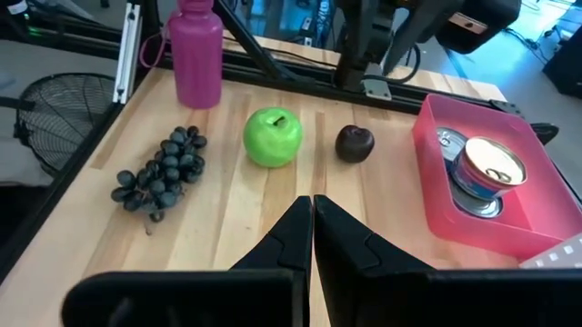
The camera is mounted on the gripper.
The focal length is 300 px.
<question>Would the dark plum at (354, 143) be more than 9.9 inches from the camera in this shot? (Y/N)</question>
<answer>Y</answer>
<question>Compare the depth of the point at (414, 198) and the point at (348, 290); which is closer to the camera?</question>
<answer>Should be the point at (348, 290).</answer>
<question>How far is the point at (532, 86) from me, looking through this camera?</question>
<answer>109.1 inches or so.</answer>
<question>From where this photo was taken, how far away is the green apple at (272, 136)?</question>
<answer>The green apple at (272, 136) sits about 14.9 inches away.</answer>
<question>What's the distance to the point at (79, 126) from the camera position?</question>
<answer>The depth is 36.3 inches.</answer>
